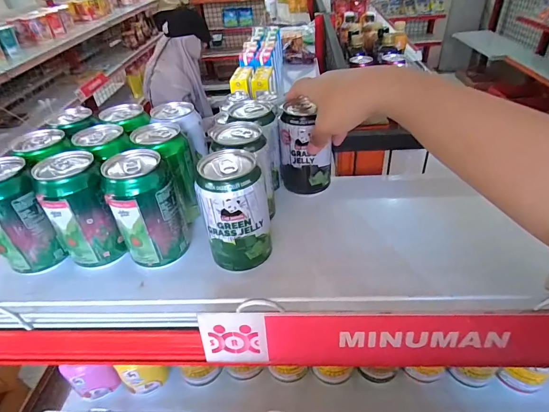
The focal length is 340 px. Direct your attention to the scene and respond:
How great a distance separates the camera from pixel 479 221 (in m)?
0.352

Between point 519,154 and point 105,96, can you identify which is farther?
point 105,96

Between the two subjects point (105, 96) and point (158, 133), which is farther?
point (105, 96)

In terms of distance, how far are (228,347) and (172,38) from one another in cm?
166.2

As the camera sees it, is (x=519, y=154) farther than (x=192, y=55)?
No

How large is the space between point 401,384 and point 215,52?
67.74 inches

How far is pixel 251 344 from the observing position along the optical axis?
300 millimetres

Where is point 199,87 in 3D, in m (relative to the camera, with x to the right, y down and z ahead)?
(-0.384, -0.602, 1.755)

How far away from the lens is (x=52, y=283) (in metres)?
0.374

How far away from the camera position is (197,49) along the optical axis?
1659mm

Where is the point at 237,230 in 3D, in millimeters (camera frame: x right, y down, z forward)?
(-34, 23, 320)

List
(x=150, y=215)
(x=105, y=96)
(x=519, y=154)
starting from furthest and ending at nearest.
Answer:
(x=105, y=96), (x=150, y=215), (x=519, y=154)

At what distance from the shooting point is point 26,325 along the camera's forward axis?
1.053 feet

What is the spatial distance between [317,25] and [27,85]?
1.541 metres

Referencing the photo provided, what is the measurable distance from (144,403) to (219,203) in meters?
0.368

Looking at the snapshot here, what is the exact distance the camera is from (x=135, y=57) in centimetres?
225.7

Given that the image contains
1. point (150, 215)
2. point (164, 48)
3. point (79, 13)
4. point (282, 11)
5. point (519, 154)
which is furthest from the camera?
point (282, 11)

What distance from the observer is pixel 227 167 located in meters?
0.308

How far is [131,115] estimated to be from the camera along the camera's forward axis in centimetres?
44.3

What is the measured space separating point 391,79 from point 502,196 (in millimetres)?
132

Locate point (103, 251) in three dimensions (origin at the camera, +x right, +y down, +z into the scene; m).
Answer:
(-0.179, 0.048, 0.364)

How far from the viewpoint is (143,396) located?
1.634 feet

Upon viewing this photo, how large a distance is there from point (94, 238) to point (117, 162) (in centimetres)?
8.6
